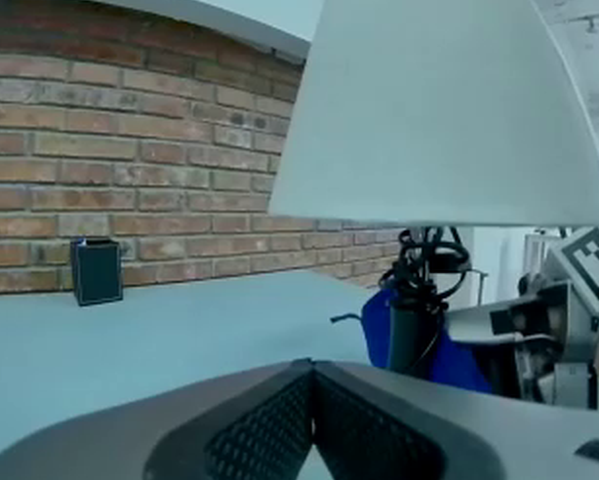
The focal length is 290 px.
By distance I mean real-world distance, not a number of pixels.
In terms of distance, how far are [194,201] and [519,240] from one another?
3.13 metres

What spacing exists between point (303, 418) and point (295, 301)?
1.817ft

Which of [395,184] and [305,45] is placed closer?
[395,184]

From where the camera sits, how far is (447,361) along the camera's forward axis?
7.91 inches

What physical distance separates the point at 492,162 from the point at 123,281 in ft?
2.52

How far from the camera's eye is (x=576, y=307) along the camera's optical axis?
173mm

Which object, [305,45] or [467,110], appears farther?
[305,45]

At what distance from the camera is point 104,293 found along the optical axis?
53.9 centimetres

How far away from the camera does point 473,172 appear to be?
0.309 feet

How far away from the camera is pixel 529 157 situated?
0.09m

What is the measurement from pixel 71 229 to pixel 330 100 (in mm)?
700

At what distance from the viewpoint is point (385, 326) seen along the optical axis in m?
0.27

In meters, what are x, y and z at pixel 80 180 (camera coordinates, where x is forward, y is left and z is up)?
(0.580, 0.501, 0.128)

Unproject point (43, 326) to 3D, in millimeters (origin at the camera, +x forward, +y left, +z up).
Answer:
(408, 433, -155)

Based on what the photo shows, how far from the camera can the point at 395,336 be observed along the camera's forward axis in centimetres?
20.9

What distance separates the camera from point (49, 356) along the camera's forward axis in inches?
13.08

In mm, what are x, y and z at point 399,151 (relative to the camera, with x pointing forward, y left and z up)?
(108, -39, 34)

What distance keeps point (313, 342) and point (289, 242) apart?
51.1 cm

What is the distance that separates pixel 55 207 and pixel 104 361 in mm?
419

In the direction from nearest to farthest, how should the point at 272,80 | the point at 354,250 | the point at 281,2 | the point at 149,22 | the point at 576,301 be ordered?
1. the point at 576,301
2. the point at 149,22
3. the point at 281,2
4. the point at 272,80
5. the point at 354,250

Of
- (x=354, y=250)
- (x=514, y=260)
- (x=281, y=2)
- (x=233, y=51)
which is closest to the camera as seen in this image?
(x=281, y=2)

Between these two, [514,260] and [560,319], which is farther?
[514,260]

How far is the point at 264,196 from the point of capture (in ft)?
2.86
